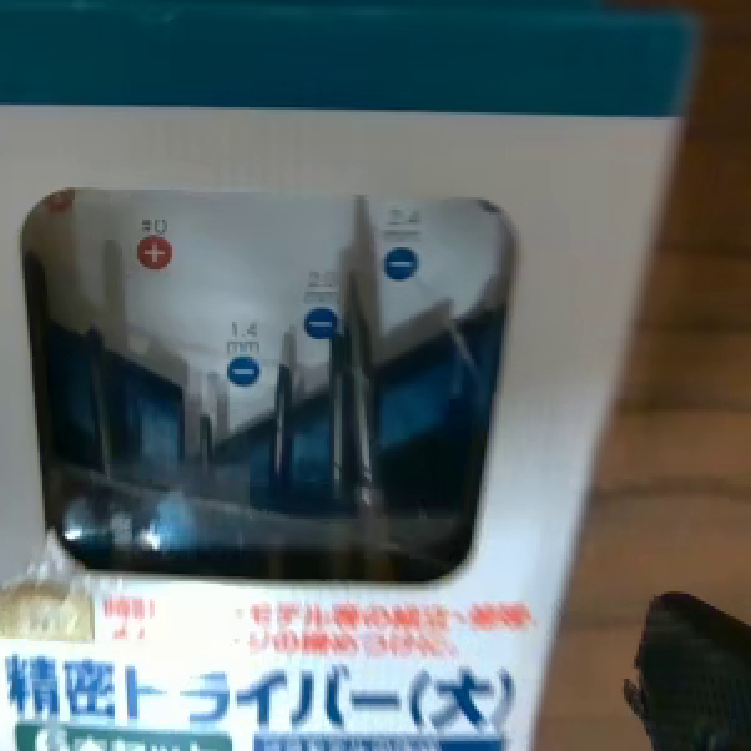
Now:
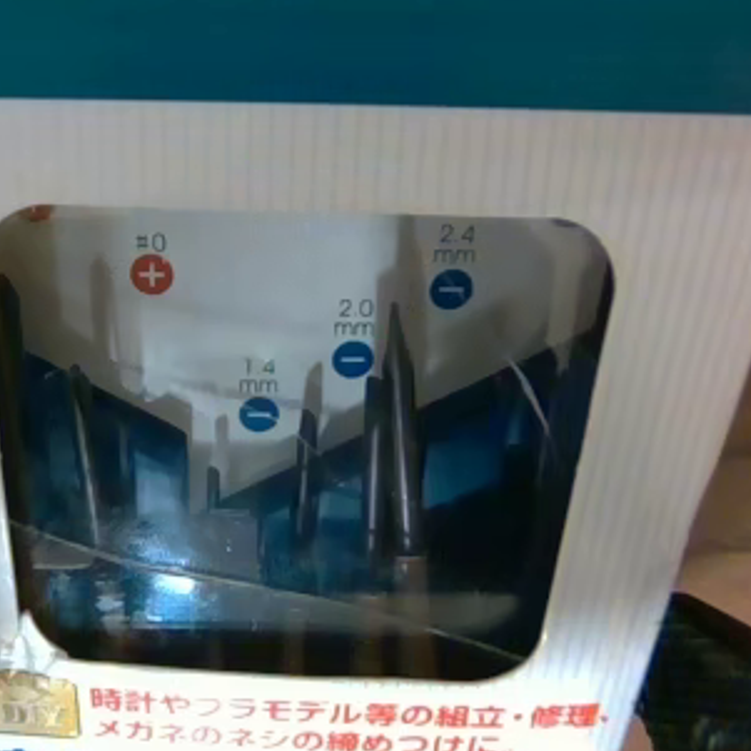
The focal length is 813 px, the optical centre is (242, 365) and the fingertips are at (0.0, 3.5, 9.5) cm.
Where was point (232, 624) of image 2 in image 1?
[222, 543]
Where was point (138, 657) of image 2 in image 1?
[144, 566]
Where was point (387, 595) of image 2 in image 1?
[351, 518]
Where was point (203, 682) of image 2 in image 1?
[198, 589]
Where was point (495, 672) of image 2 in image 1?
[438, 575]
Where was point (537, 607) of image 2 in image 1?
[471, 523]
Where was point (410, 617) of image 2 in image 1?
[370, 536]
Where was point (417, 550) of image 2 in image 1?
[376, 482]
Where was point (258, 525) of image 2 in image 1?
[243, 462]
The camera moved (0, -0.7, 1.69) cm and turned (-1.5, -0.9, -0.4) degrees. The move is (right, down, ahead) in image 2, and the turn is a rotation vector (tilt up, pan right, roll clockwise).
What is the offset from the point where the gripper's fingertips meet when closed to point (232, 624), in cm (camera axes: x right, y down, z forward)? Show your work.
Same point in image 1: (222, 543)
Lens distortion: small
Without the rotation = (222, 543) rotated by (1.5, 0.9, 0.4) degrees = (234, 521)
Disparity in y = 521 − 624 = -103 px
Pixels from centre = 521 − 365 = 156 px
Depth = (focal length × move down − pixels from centre × move ahead) / disparity = (813 × (-0.7) − 156 × 1.69) / (-103) = (-569.1 − 263.64) / (-103) = -832.74 / (-103) = 8.1 cm
Right of the camera = (x − centre x) × depth / focal length = (232 − 242) × 8.1 / 813 = -0.1 cm
Down from the camera = (y − centre y) × depth / focal length = (624 − 365) × 8.1 / 813 = 2.6 cm
Offset = (right, down, depth) − fingertips = (-0.1, 2.6, 8.1) − (0.0, 3.5, 9.5) = (-0.1, -0.9, -1.4) cm
Between the fingers? maybe
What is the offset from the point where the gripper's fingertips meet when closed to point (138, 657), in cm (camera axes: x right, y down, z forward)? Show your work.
Same point in image 1: (144, 566)
Lens distortion: small
Without the rotation = (144, 566) rotated by (1.5, 0.9, 0.4) degrees = (156, 543)
Disparity in y = 543 − 657 = -114 px
Pixels from centre = 543 − 365 = 178 px
Depth = (focal length × move down − pixels from centre × move ahead) / disparity = (813 × (-0.7) − 178 × 1.69) / (-114) = (-569.1 − 300.82) / (-114) = -869.92 / (-114) = 7.6 cm
Right of the camera = (x − centre x) × depth / focal length = (138 − 242) × 7.6 / 813 = -1.0 cm
Down from the camera = (y − centre y) × depth / focal length = (657 − 365) × 7.6 / 813 = 2.7 cm
Offset = (right, down, depth) − fingertips = (-1.0, 2.7, 7.6) − (0.0, 3.5, 9.5) = (-1.0, -0.8, -1.9) cm
Between the fingers? maybe
